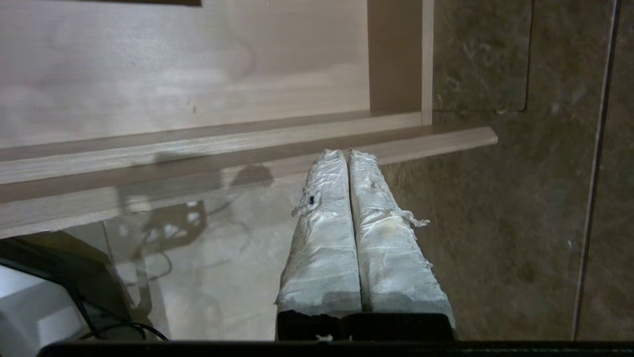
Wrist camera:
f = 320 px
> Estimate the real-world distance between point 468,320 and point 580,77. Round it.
44 cm
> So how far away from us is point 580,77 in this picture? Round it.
34 cm
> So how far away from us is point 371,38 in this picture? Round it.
47 cm
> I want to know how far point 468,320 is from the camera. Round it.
58 cm
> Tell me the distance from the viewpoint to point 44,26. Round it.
32 cm
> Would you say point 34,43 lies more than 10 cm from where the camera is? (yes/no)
yes
